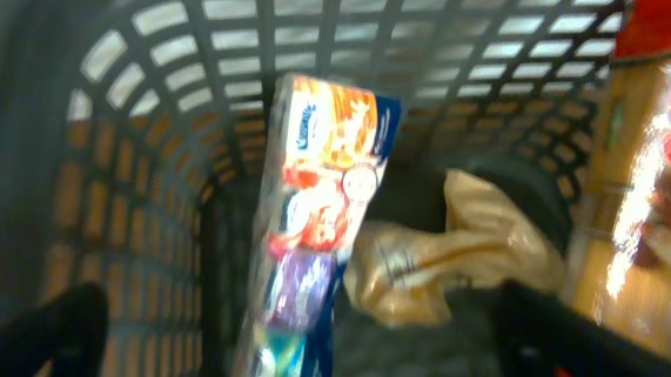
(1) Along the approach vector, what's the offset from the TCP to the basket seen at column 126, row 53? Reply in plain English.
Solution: 13.0 cm along the approach axis.
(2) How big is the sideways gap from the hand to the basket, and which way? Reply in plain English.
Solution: Best guess: 9.6 cm to the left.
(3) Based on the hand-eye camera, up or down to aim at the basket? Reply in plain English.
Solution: It's up.
